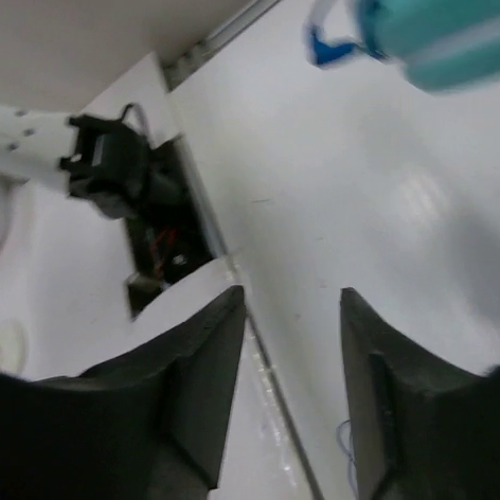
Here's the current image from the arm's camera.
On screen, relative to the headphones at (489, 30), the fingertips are lower.
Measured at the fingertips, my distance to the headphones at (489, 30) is 10 cm.
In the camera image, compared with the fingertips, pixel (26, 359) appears lower.
